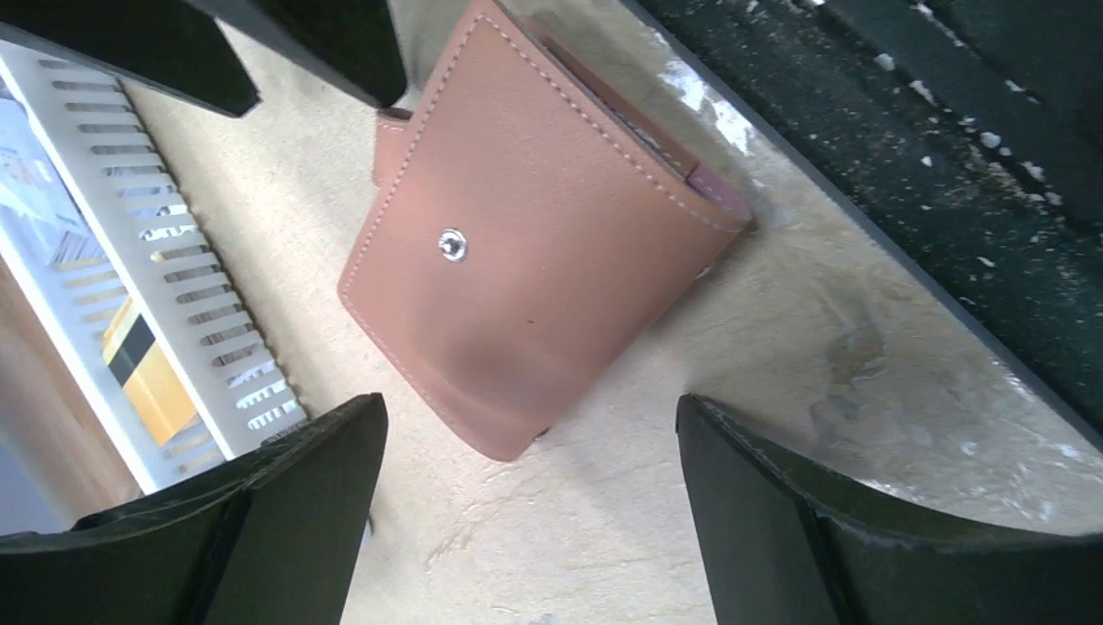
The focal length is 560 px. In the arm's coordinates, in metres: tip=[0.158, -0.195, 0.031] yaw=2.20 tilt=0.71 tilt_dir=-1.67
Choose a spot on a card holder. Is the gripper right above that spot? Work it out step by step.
Card holder: pixel (549, 222)
Where the gripper would land: (537, 403)
Offset right in the picture ≈ 0.006 m
Offset up in the picture ≈ 0.051 m
Picture right, in the arm's axes = (cos(yaw), sin(yaw)) = (cos(2.20), sin(2.20)) = (-0.589, 0.808)
Picture up, in the arm's axes = (-sin(yaw), cos(yaw)) = (-0.808, -0.589)
Move = offset right * picture right + offset up * picture up = 0.006 * (-0.589, 0.808) + 0.051 * (-0.808, -0.589) = (-0.045, -0.025) m
Target = tip + move = (0.158, -0.195) + (-0.045, -0.025) = (0.113, -0.220) m
Length of the move = sqrt((-0.045)^2 + (-0.025)^2) = 0.051 m
Lined up (within 0.02 m)? 0.051 >= 0.02, so no
